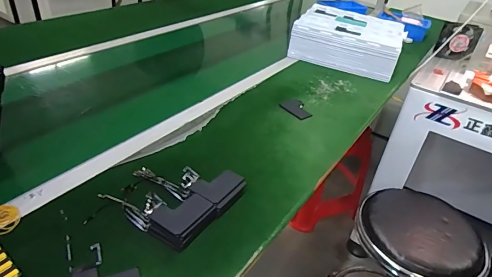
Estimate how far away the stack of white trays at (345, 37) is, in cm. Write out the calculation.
Endpoints: (292, 27), (400, 54)
Actual size: about 37.1 cm
Size in the image = sqrt((400 - 292)^2 + (54 - 27)^2) = 111 px
Focal length: about 350 px
Depth = focal length * actual size / size in the image = 350 * 37.1 / 111 = 117.0 cm
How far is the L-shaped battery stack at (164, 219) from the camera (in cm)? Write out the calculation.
Endpoints: (97, 194), (187, 246)
Actual size: about 15.5 cm
Size in the image = sqrt((187 - 97)^2 + (246 - 194)^2) = 104 px
Depth = focal length * actual size / size in the image = 350 * 15.5 / 104 = 52.2 cm
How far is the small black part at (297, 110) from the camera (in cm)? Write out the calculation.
Endpoints: (286, 100), (310, 117)
Actual size: about 7.1 cm
Size in the image = sqrt((310 - 286)^2 + (117 - 100)^2) = 29 px
Depth = focal length * actual size / size in the image = 350 * 7.1 / 29 = 85.7 cm
